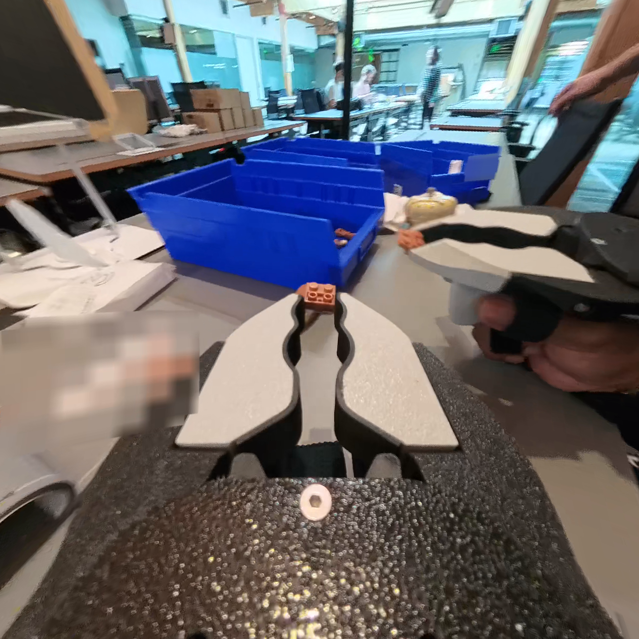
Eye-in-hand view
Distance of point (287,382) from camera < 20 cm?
yes
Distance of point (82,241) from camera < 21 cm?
no
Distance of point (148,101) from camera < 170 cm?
no
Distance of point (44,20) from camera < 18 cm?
no
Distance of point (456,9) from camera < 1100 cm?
yes
